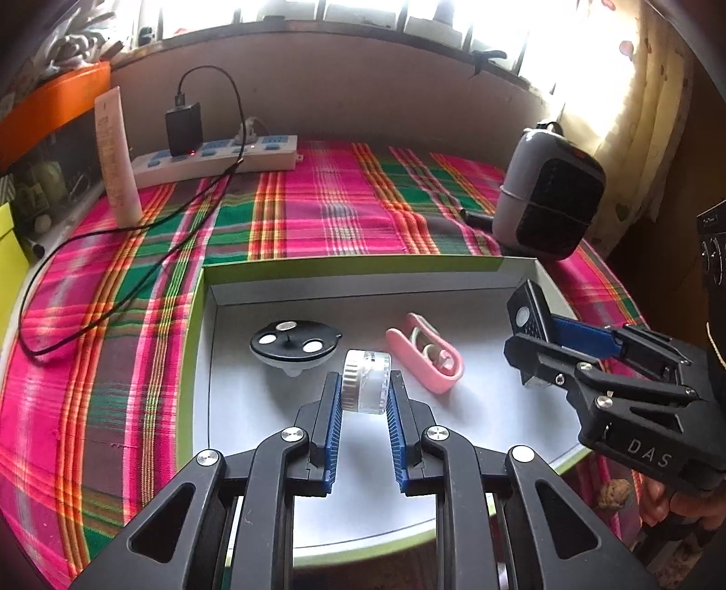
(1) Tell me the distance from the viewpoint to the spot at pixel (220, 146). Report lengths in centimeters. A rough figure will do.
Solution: It's roughly 28 cm from the lens.
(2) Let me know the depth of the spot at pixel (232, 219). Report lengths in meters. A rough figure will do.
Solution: I'd say 0.22 m.
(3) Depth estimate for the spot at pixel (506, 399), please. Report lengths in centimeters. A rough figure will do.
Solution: About 15 cm from the camera.
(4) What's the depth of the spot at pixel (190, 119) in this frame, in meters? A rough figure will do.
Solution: 0.24 m or so.
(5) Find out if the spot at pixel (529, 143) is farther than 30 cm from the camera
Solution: no
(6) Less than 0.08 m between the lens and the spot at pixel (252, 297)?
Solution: no
